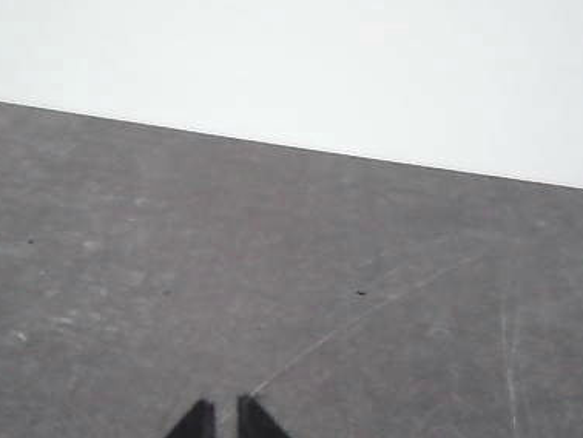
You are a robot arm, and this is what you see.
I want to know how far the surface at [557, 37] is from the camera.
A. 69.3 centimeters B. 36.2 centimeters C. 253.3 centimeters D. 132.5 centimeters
A
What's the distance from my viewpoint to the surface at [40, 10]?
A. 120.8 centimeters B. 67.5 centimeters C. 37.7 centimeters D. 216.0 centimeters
B
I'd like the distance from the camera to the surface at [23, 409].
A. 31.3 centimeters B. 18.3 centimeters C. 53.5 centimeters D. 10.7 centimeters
A
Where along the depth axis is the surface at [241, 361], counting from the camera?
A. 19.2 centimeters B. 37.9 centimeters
B
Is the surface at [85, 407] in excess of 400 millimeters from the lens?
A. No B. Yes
A
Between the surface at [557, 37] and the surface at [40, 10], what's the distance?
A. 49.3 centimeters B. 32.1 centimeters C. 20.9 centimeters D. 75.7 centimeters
A
